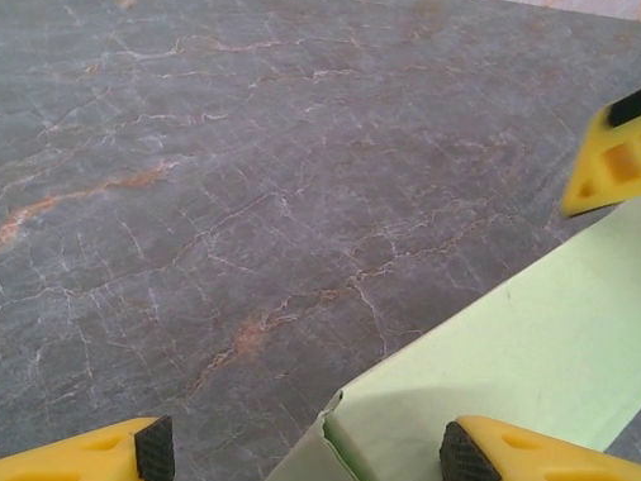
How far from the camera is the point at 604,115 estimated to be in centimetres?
13.5

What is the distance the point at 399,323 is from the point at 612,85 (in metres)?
0.382

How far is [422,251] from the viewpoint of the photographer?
272 mm

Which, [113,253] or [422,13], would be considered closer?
[113,253]

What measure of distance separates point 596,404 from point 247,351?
133 mm

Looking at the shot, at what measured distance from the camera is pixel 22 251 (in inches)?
8.04

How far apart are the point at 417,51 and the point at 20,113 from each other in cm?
29.4

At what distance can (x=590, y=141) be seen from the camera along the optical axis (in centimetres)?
14.1

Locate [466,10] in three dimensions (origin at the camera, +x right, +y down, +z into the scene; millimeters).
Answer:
(140, -220, 487)

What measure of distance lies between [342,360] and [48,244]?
0.137 meters

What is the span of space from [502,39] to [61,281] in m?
0.433

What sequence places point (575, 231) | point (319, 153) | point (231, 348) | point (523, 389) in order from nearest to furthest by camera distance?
1. point (523, 389)
2. point (231, 348)
3. point (319, 153)
4. point (575, 231)

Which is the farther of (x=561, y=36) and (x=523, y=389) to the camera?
(x=561, y=36)

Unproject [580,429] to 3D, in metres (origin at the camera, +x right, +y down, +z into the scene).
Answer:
(0.056, 0.041, 0.107)

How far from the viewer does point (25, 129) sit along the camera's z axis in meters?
0.244

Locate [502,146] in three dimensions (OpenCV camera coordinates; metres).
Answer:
(0.128, -0.066, 0.358)

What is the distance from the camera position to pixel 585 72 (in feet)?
1.566

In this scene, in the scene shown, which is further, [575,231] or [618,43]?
[618,43]

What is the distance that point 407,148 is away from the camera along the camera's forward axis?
32.4 cm

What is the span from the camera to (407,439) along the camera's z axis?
9.4 cm

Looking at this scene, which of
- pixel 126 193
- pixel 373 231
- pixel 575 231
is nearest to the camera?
pixel 126 193

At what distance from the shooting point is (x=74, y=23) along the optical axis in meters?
0.306

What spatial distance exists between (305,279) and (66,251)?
0.107 metres
